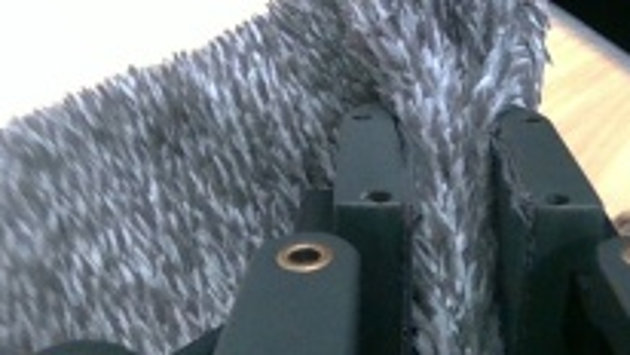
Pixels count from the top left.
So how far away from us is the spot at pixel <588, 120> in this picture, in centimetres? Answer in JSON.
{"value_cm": 38.8}
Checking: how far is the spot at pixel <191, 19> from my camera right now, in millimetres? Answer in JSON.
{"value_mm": 388}
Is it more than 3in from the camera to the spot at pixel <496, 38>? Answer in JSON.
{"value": true}
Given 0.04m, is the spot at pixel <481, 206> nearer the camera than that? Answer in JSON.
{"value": false}
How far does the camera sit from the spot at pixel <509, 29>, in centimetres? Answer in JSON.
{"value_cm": 12.2}
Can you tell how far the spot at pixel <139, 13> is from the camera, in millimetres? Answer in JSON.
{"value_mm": 382}
